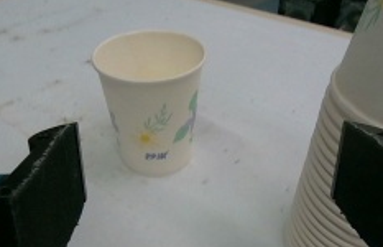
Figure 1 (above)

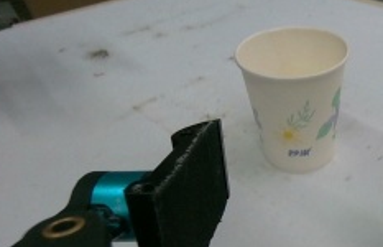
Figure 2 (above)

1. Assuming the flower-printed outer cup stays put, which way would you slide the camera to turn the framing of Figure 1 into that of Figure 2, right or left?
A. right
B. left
B.
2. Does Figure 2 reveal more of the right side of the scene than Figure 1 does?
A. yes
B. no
B.
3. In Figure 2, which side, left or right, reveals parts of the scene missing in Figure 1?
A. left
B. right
A.
